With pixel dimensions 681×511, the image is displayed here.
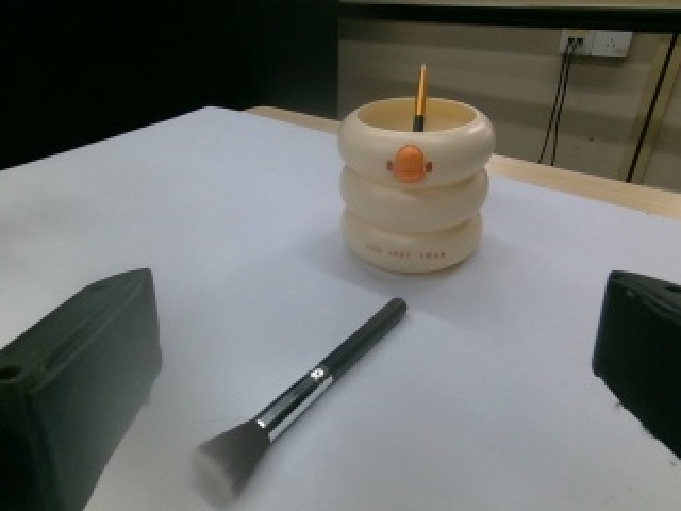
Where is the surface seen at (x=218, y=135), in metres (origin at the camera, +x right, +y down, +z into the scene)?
(-0.157, -0.154, 0.589)

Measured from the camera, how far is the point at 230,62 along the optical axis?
4.223ft

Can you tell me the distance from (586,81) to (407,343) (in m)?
1.37

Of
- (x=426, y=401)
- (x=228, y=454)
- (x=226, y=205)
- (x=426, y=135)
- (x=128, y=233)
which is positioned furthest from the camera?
(x=226, y=205)

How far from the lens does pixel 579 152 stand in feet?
4.69

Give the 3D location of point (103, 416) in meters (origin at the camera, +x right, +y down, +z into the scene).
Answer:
(-0.034, 0.023, 0.065)

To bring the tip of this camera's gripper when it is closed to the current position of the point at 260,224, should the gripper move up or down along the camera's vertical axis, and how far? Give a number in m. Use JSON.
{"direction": "up", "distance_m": 0.032}

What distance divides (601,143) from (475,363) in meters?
1.40

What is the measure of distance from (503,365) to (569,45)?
135.2 cm

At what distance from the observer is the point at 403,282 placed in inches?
12.41

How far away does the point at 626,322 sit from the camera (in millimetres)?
81

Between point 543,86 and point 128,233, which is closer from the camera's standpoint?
point 128,233

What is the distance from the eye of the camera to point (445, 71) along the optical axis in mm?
1552

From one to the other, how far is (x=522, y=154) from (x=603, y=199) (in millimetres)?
1165

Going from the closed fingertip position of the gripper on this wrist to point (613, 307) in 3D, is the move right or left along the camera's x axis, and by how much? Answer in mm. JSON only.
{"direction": "right", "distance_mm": 42}

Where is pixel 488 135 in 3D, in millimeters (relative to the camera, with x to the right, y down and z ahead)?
(91, -74, 286)

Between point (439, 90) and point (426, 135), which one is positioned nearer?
point (426, 135)

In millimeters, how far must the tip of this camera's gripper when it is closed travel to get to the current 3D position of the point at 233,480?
128

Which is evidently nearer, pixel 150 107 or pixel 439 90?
pixel 150 107

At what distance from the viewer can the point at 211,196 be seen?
439 mm

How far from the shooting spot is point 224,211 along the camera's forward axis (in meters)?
0.41

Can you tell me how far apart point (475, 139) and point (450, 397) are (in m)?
0.15

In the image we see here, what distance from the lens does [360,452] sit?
0.21 m

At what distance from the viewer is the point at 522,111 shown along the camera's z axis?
1.46 metres

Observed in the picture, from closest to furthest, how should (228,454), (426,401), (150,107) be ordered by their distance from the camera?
(228,454), (426,401), (150,107)

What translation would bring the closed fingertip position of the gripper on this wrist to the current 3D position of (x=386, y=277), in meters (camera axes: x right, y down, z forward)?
(0.024, 0.009, 0.208)

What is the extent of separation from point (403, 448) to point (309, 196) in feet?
0.88
